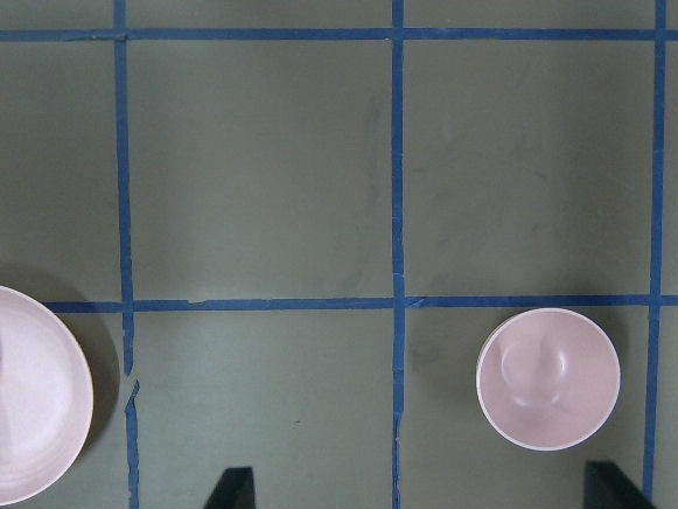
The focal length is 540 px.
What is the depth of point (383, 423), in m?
0.497
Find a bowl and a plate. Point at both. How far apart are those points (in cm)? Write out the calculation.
Bowl: at (549, 364), depth ≈ 49.5 cm
Plate: at (44, 374), depth ≈ 48.0 cm
Difference in the image plane ≈ 45.3 cm
Depth difference = 49.5 − 48.0 = 1.5 cm
Distance = √(difference in the image plane² + depth difference²) = √(45.3² + 1.5²) = 45.3 cm
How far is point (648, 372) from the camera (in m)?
0.502
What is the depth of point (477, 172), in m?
0.484
